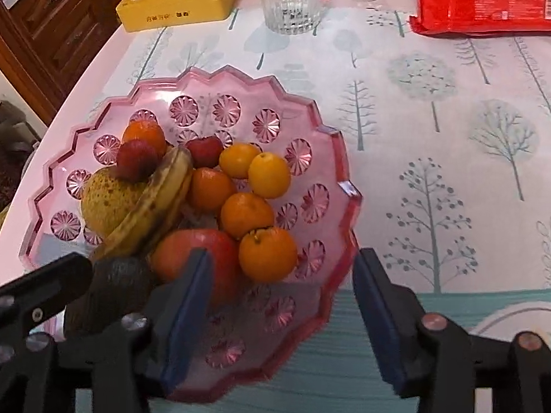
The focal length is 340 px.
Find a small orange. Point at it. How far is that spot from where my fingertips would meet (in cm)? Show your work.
Where the fingertips would meet: pixel (285, 261), depth ≈ 12.9 cm
Small orange: pixel (245, 212), depth ≈ 24.9 cm
Ahead = object depth - fingertip depth = 24.9 - 12.9 = 12.0 cm
Right of the fingertips ≈ -2.8 cm
Down from the fingertips ≈ -0.3 cm
Distance = √(ahead² + right² + down²) = √(12.0² + (-2.8)² + (-0.3)²) = 12.3 cm
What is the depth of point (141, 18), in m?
0.47
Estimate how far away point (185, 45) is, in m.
0.45
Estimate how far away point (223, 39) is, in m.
0.44
